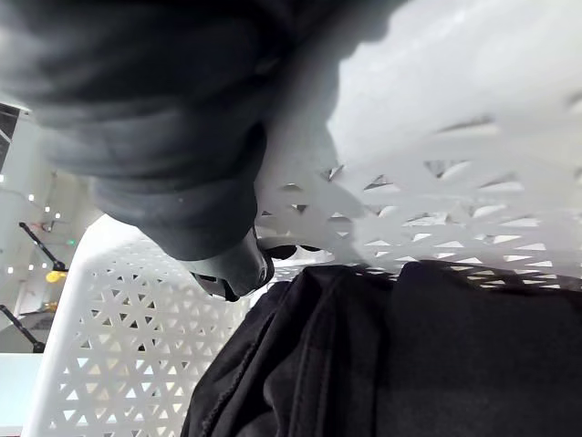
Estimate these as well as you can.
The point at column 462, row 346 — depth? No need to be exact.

about 0.09 m

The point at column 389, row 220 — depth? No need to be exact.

about 0.08 m

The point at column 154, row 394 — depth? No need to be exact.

about 0.19 m

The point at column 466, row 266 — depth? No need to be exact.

about 0.11 m

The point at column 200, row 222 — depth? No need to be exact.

about 0.06 m

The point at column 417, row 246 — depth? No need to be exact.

about 0.10 m

